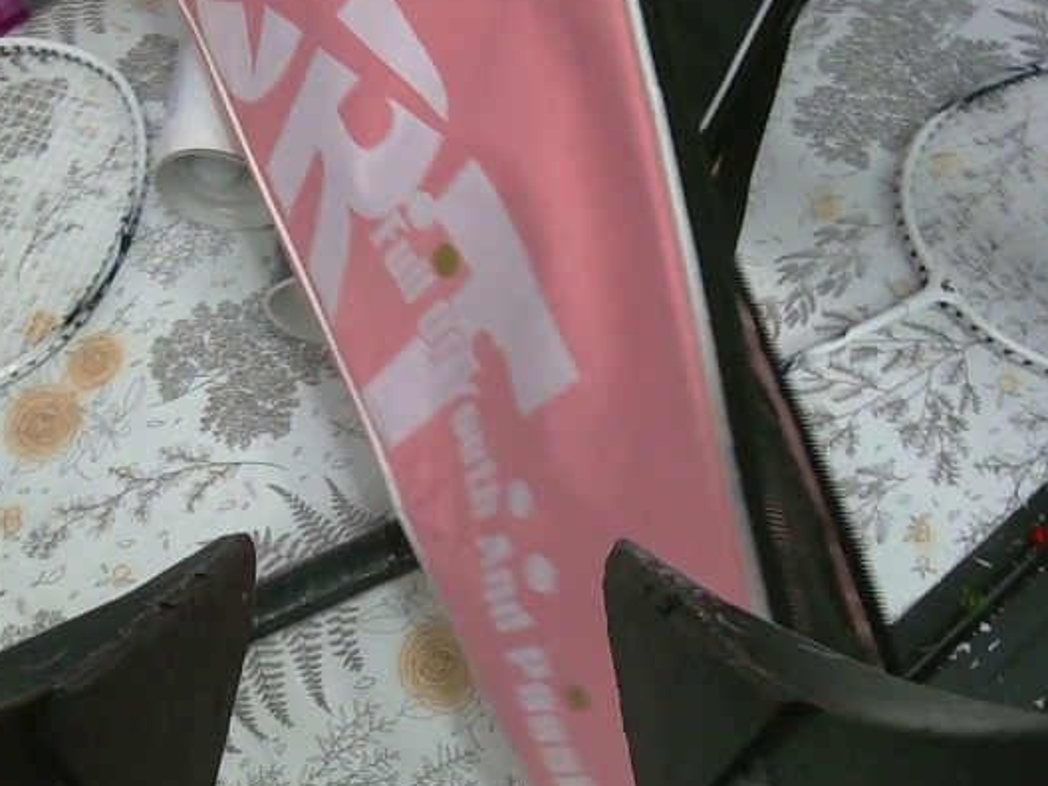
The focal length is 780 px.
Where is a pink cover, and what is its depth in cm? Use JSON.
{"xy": [457, 147], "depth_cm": 24.0}
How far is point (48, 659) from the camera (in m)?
0.09
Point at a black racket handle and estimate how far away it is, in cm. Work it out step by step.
Location: (378, 556)
Edge pixels: (314, 556), (336, 603)
Size in pixels = sqrt((336 - 314)**2 + (603 - 556)**2) = 52 px
Physical size ~ 2.4 cm
Distance from the camera = focal length * physical size / size in pixels = 780 * 2.4 / 52 = 36.0 cm
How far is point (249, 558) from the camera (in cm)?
14.6
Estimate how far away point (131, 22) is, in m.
0.48
